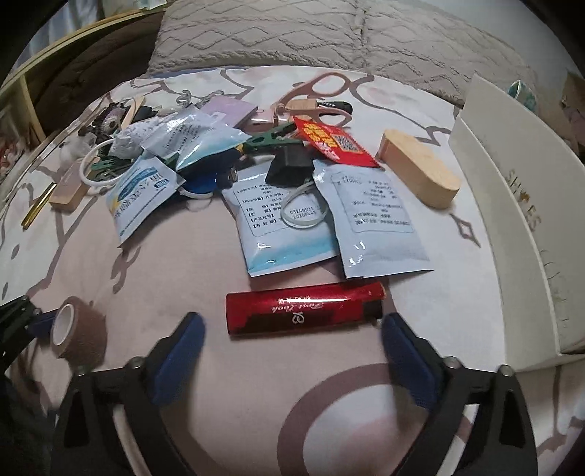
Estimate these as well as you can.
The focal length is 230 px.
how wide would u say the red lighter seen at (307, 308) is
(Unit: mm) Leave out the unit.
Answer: 21
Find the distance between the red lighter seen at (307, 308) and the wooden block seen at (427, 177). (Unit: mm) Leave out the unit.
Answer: 136
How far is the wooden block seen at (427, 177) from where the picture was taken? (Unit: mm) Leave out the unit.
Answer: 147
